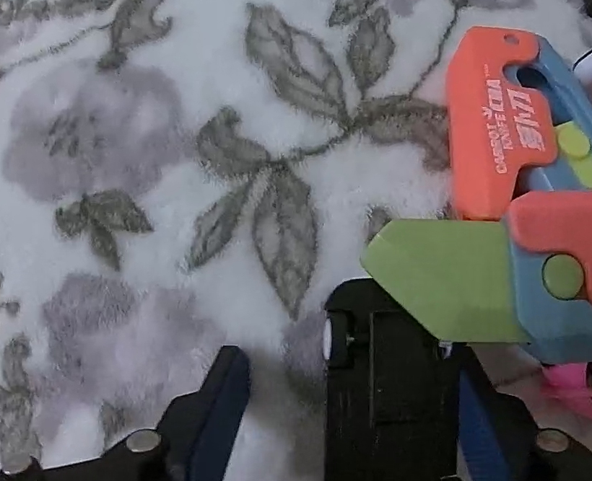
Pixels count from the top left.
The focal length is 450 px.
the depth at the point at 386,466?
95 mm
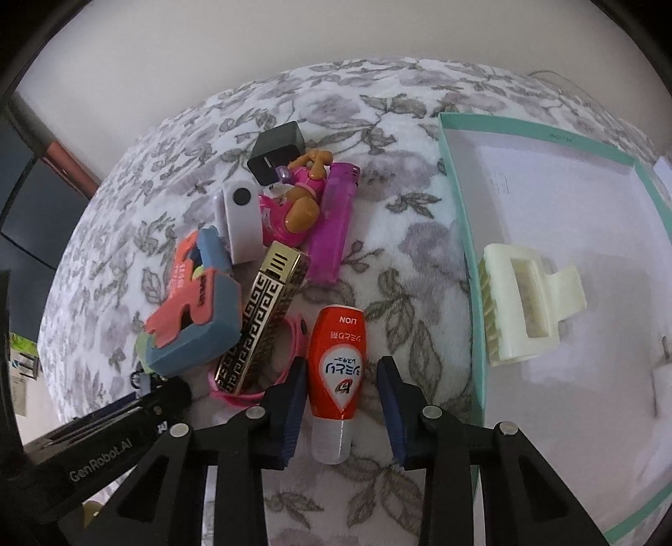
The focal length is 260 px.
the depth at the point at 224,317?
98 mm
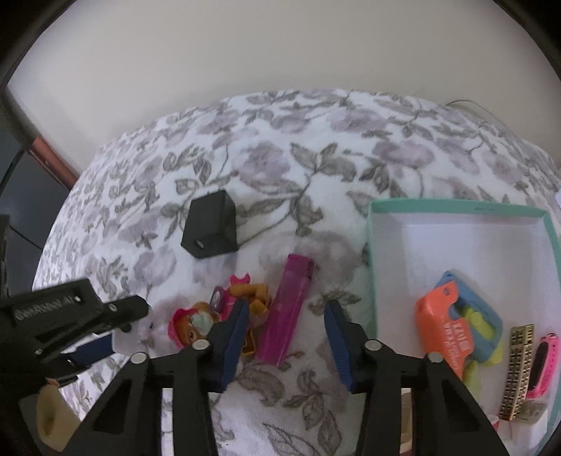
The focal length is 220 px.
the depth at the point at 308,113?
249 mm
